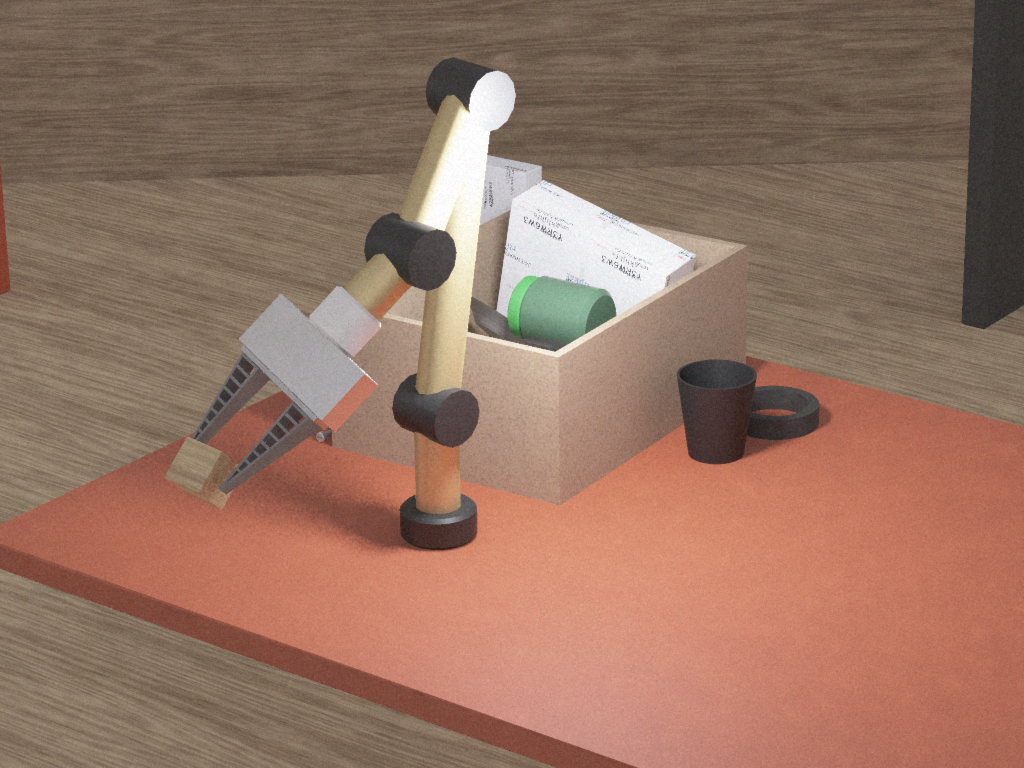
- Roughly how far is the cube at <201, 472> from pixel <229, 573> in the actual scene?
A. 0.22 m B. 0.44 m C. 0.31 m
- A. 0.22 m
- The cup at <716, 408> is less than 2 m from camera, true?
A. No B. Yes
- A. No
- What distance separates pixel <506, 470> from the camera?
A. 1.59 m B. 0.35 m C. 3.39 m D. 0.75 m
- C. 3.39 m
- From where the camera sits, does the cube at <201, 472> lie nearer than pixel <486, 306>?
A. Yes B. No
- A. Yes
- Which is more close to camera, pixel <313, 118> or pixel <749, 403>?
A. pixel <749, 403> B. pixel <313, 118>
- A. pixel <749, 403>
